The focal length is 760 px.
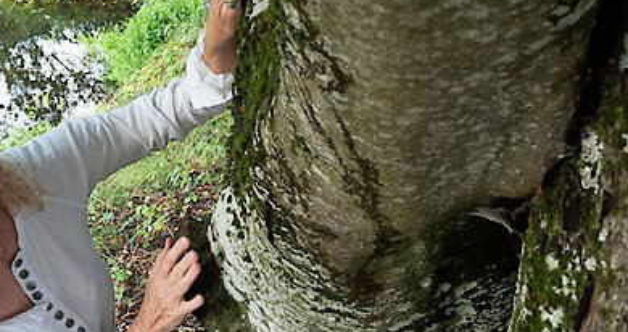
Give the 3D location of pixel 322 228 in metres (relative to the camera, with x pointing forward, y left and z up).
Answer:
(1.16, -0.01, -0.09)

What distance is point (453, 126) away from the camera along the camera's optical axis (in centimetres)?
92

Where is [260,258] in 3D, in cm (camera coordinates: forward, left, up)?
(136, 10, -17)

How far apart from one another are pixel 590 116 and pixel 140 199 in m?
4.88

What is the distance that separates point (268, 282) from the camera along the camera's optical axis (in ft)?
4.54

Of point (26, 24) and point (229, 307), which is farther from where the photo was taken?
point (26, 24)

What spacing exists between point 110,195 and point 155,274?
4.33m

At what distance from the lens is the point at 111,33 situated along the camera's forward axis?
33.5 feet

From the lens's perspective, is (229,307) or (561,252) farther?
(229,307)

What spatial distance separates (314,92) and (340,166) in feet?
0.40

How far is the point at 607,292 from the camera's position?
95 centimetres

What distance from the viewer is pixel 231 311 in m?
1.57

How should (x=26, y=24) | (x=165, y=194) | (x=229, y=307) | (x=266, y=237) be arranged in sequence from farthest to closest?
(x=26, y=24) > (x=165, y=194) > (x=229, y=307) > (x=266, y=237)

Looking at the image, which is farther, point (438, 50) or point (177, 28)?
point (177, 28)

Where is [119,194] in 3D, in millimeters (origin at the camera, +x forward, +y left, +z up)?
(5727, 1501, -217)

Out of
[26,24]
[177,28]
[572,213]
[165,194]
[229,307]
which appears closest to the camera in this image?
[572,213]

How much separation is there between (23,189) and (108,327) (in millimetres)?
482

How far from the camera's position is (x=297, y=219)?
1.19 m

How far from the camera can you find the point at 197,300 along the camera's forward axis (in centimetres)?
154

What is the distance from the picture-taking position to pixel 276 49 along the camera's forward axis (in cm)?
111

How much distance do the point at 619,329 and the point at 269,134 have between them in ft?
1.78

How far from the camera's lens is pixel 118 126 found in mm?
1972

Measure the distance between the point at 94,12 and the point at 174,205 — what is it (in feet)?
25.2
